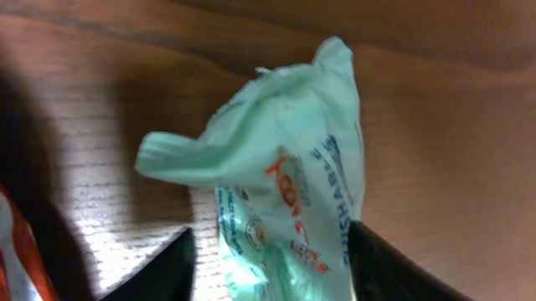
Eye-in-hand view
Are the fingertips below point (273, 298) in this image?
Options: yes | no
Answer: no
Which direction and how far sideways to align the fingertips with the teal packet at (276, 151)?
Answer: right: 0.4 cm
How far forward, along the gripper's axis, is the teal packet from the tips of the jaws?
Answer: 0.6 cm
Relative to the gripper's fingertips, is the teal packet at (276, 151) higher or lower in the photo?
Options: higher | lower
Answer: higher
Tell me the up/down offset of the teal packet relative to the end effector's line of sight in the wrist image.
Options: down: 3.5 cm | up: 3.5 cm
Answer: up: 3.5 cm
